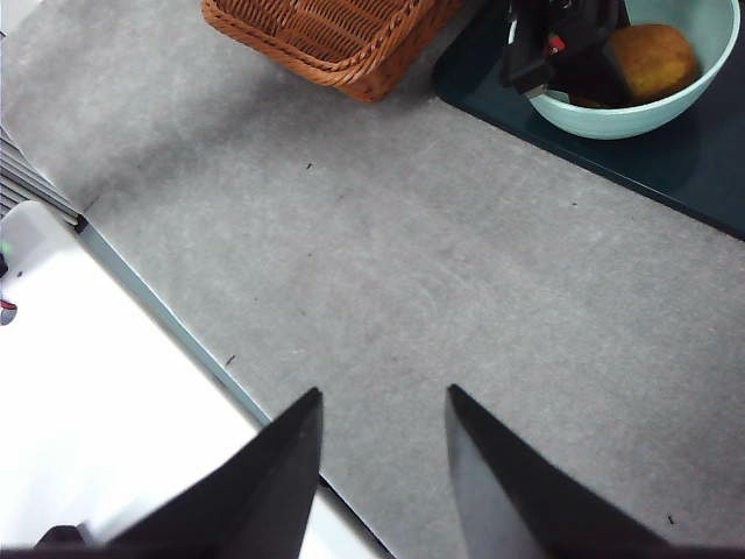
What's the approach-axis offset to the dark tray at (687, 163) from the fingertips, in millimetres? 210mm
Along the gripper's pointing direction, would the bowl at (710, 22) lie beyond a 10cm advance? yep
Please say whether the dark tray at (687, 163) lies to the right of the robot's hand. yep
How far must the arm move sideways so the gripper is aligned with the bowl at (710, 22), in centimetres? right by 18.2cm
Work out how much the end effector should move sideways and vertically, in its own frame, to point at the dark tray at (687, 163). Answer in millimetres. right by 179mm, then up by 23mm
